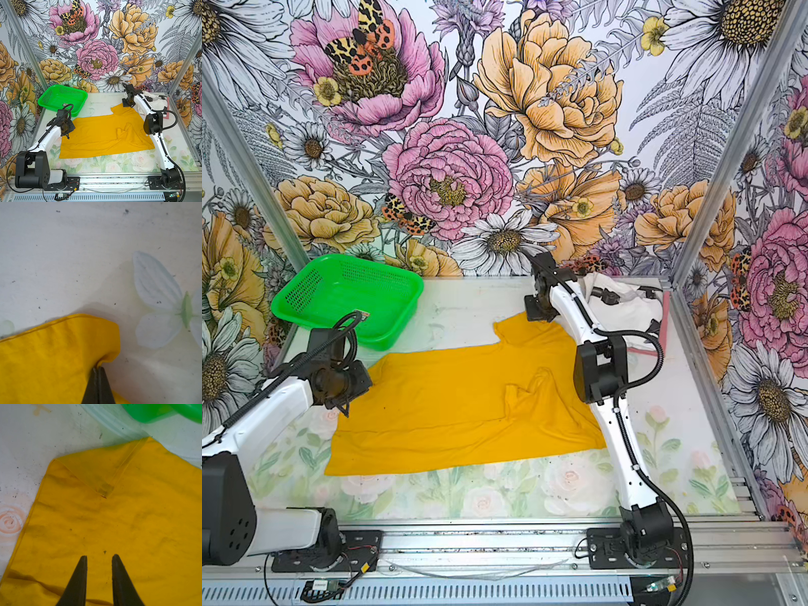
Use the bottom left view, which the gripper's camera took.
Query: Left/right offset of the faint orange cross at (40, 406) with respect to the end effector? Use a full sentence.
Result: Lining my fingers up with the faint orange cross at (40, 406) takes a sideways move of 6.9 centimeters left.
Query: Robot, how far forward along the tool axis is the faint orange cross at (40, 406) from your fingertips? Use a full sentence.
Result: The gripper's remaining advance to be level with the faint orange cross at (40, 406) is 11.7 centimeters.
